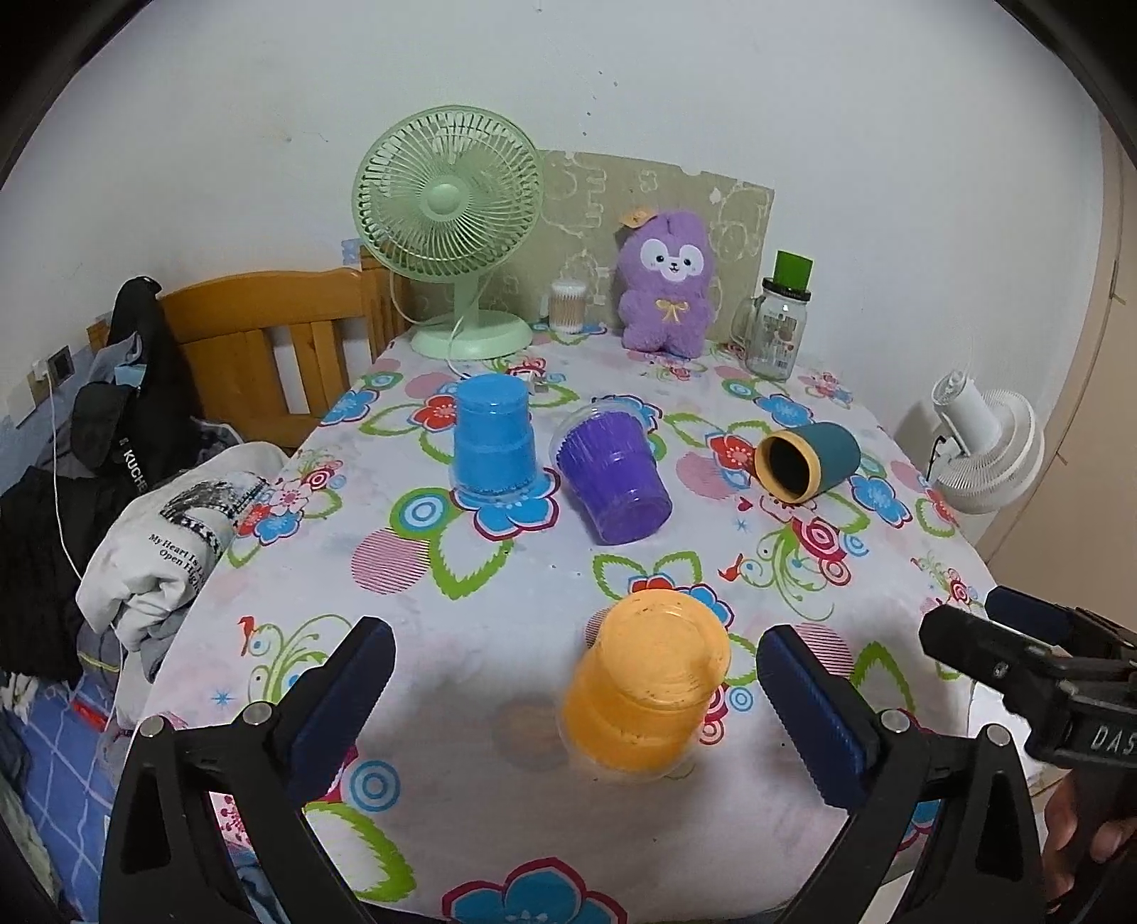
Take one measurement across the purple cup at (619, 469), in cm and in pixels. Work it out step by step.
Actual span: about 6.4 cm
Edges: (567, 486), (654, 458)
Span in the image = sqrt((654 - 567)^2 + (486 - 458)^2) = 91 px
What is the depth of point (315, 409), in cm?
72.4
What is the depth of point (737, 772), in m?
0.181
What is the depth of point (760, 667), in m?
0.105
